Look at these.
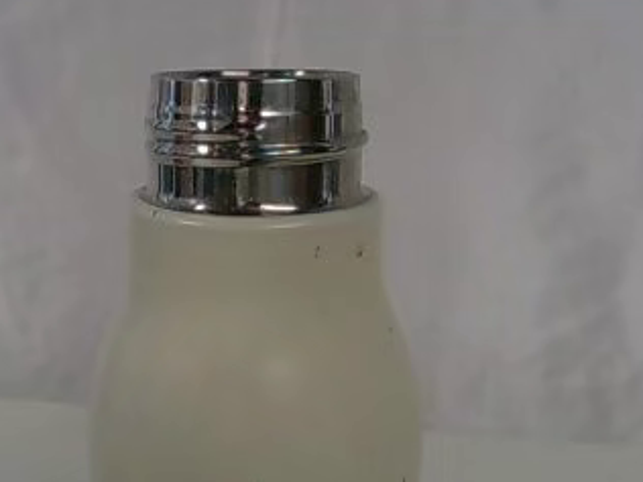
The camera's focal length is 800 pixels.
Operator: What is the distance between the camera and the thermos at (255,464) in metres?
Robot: The thermos at (255,464) has a depth from the camera of 0.126 metres.
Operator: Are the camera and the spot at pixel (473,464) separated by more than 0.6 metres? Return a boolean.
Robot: False
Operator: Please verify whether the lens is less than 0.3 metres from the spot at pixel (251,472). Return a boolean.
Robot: True
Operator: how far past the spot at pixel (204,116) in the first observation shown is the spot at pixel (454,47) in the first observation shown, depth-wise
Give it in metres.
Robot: Behind the spot at pixel (204,116) in the first observation shown, at a greater camera distance, sits the spot at pixel (454,47) in the first observation shown, by 0.389 metres.
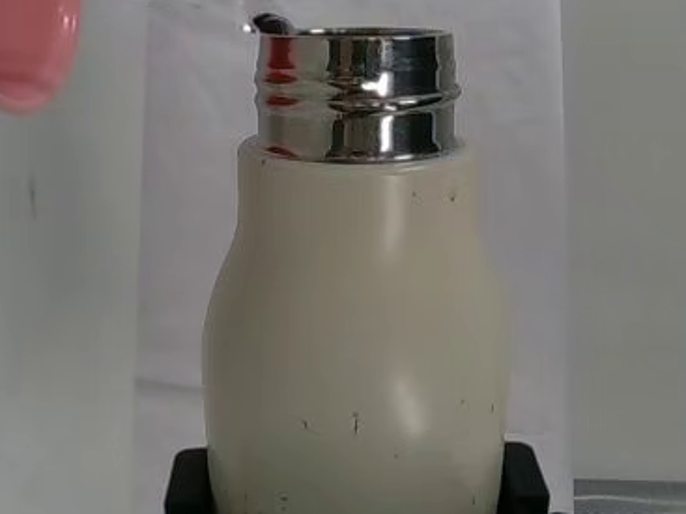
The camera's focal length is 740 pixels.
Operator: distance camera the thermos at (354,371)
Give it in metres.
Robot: The distance between the lens and the thermos at (354,371) is 0.129 metres.
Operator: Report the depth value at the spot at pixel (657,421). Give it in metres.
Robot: The spot at pixel (657,421) appears at a camera distance of 0.762 metres.
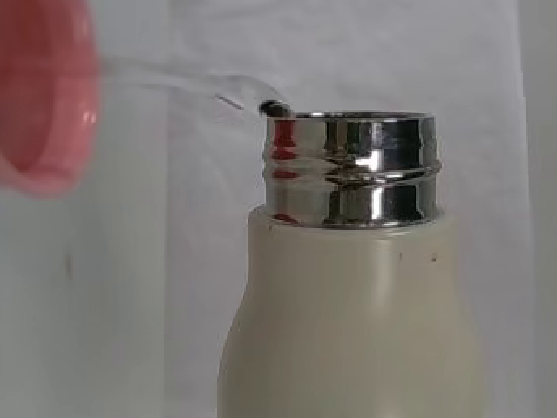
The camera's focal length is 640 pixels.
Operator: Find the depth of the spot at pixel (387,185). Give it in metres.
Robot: The spot at pixel (387,185) appears at a camera distance of 0.125 metres.
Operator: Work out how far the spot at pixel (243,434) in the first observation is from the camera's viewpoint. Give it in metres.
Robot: The spot at pixel (243,434) in the first observation sits 0.125 metres from the camera.
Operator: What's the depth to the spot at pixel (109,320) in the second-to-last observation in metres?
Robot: The estimated depth of the spot at pixel (109,320) in the second-to-last observation from the camera is 0.440 metres.
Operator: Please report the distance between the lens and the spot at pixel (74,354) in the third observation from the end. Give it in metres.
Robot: Measured from the camera, the spot at pixel (74,354) in the third observation from the end is 0.588 metres away.
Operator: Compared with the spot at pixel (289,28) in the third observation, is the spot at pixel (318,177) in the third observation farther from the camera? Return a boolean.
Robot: False
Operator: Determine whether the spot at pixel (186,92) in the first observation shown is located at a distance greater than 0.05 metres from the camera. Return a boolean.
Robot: True
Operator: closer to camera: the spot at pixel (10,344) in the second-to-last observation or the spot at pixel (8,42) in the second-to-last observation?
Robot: Of the two, the spot at pixel (10,344) in the second-to-last observation and the spot at pixel (8,42) in the second-to-last observation, the one nearest the camera is the spot at pixel (8,42) in the second-to-last observation.
